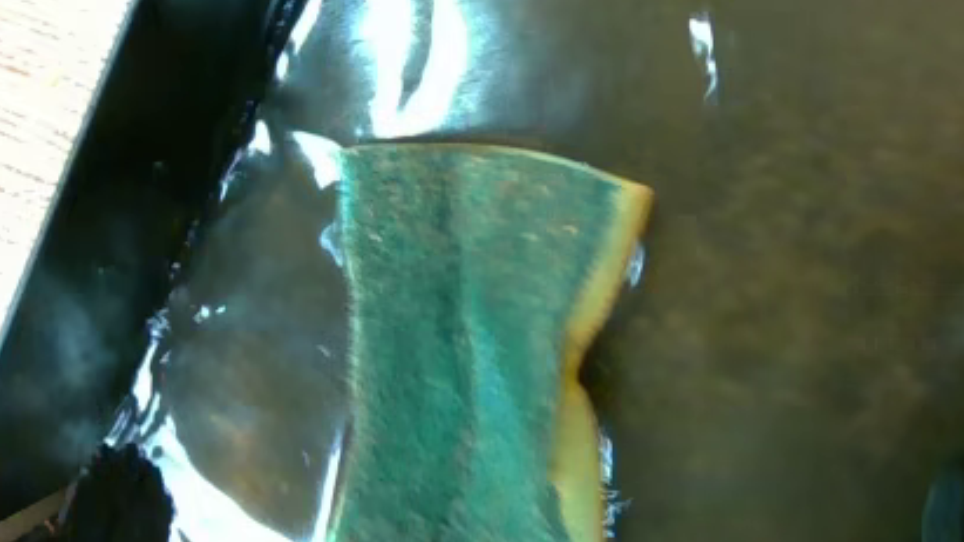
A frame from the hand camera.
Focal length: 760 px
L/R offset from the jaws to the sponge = left by 0.9 cm
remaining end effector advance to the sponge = 5.2 cm
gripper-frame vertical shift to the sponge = up by 1.2 cm
